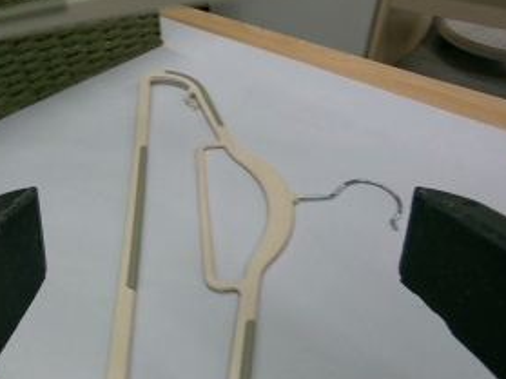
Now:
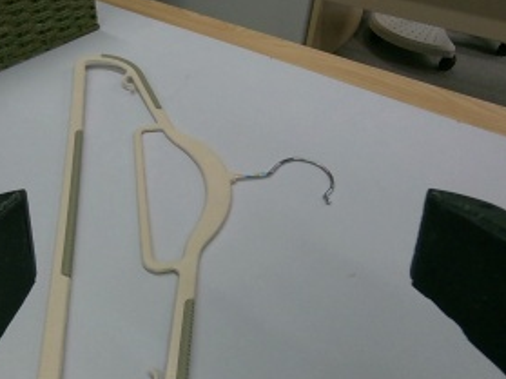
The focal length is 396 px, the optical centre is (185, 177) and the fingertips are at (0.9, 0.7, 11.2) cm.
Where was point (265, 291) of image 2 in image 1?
[328, 315]
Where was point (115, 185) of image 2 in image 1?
[178, 202]
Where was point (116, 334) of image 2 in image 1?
[179, 350]
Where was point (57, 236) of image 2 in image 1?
[123, 250]
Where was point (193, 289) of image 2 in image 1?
[254, 309]
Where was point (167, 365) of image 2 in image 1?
out of view
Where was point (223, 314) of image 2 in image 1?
[285, 337]
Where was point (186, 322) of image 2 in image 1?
[247, 343]
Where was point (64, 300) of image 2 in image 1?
[129, 312]
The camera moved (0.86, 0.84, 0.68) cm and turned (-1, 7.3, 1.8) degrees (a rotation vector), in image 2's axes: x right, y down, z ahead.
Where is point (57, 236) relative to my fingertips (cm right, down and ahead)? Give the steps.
Match in image 1: (123, 250)
Lens distortion: small
With the camera's turn undone = (123, 250) rotated by (1, -7.3, -1.8) degrees = (73, 248)
Shift in x = 73 - 57 = 16 px
Pixels from centre = 73 - 185 = -112 px
Depth = (focal length * move right - pixels from centre * move ahead) / shift = (396 * 0.86 - (-112) * 0.68) / 16 = (340.56 - (-76.16)) / 16 = 416.72 / 16 = 26.0 cm
Right of the camera = (x - centre x) * depth / focal length = (57 - 185) * 26.0 / 396 = -8.4 cm
Down from the camera = (y - centre y) * depth / focal length = (236 - 177) * 26.0 / 396 = 3.9 cm
Offset = (right, down, depth) - fingertips = (-8.4, 3.9, 26.0) - (0.9, 0.7, 11.2) = (-9.3, 3.2, 14.8) cm
Between the fingers? no
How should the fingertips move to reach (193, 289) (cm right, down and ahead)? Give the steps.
Match in image 1: (254, 309)
Lens distortion: small
With the camera's turn undone = (254, 309) rotated by (1, -7.3, -1.8) degrees = (207, 298)
Shift in x = 207 - 193 = 14 px
Pixels from centre = 207 - 185 = 22 px
Depth = (focal length * move right - pixels from centre * move ahead) / shift = (396 * 0.86 - 22 * 0.68) / 14 = (340.56 - 14.96) / 14 = 325.6 / 14 = 23.3 cm
Right of the camera = (x - centre x) * depth / focal length = (193 - 185) * 23.3 / 396 = 0.5 cm
Down from the camera = (y - centre y) * depth / focal length = (289 - 177) * 23.3 / 396 = 6.6 cm
Offset = (right, down, depth) - fingertips = (0.5, 6.6, 23.3) - (0.9, 0.7, 11.2) = (-0.4, 5.9, 12.1) cm
Between the fingers? no
